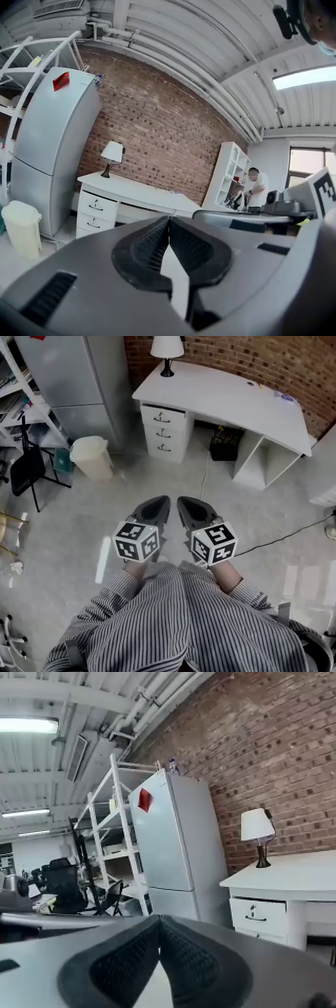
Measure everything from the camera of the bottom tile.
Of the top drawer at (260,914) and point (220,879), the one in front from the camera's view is the top drawer at (260,914).
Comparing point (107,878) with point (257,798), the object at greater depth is point (107,878).
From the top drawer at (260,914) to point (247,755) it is 1.21 meters.
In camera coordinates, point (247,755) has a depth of 1.19 meters.
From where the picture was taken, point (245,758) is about 1.21 meters away.
